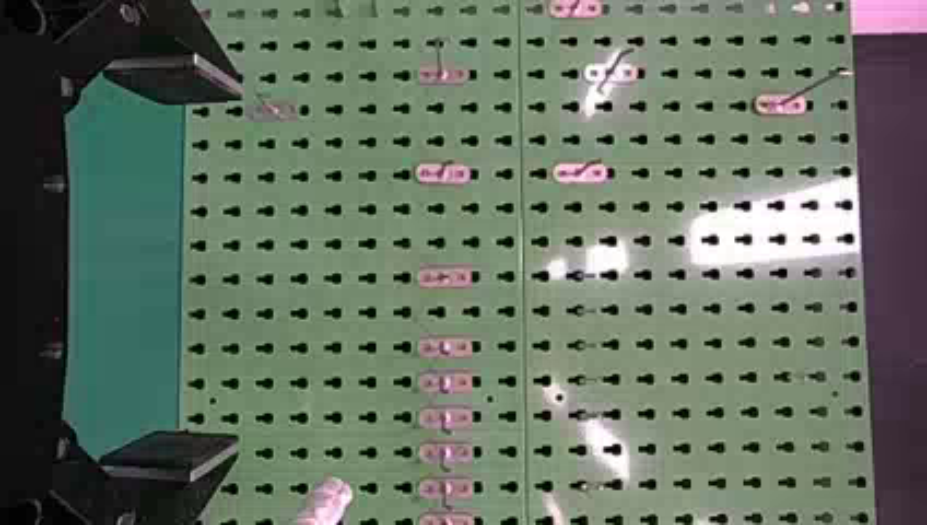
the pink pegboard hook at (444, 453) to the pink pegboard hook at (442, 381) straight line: 4.0 inches.
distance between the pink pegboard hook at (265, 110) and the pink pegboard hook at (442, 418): 20.5 inches.
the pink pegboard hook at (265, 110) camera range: 27.4 inches.
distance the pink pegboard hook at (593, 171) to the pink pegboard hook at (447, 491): 19.9 inches.
